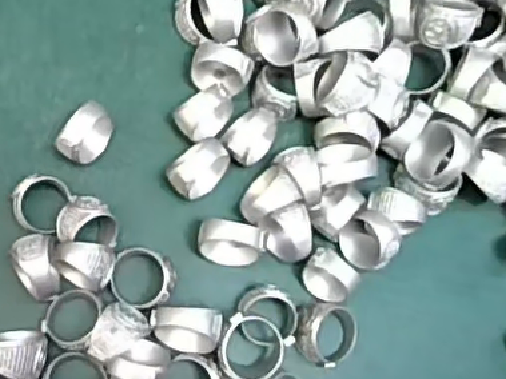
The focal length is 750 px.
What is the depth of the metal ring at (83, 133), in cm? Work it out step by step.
Opposite edges: (104, 108), (68, 160)
Real span: about 2.6 cm
Span in the image = sqrt((104 - 68)^2 + (160 - 108)^2) = 63 px
Depth = focal length * real span / span in the image = 750 * 2.6 / 63 = 31.0 cm
